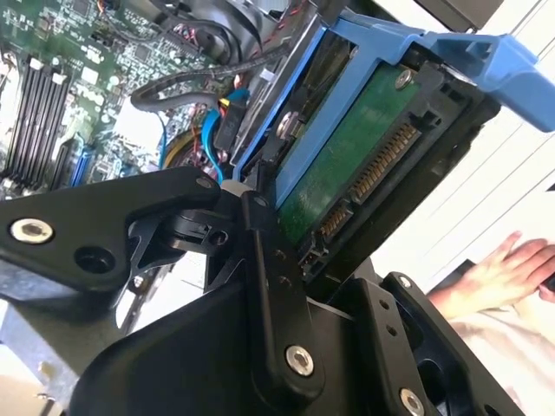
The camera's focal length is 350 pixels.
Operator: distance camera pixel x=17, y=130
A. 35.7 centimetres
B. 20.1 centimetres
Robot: A. 35.7 centimetres
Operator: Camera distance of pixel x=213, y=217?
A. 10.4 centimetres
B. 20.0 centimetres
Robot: A. 10.4 centimetres
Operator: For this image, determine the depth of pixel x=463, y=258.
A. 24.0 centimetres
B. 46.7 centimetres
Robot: B. 46.7 centimetres
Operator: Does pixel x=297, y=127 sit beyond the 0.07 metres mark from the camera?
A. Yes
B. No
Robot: A. Yes
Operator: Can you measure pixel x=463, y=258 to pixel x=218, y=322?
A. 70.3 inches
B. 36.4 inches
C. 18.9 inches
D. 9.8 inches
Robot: C. 18.9 inches
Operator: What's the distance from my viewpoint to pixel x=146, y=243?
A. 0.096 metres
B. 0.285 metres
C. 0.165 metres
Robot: A. 0.096 metres
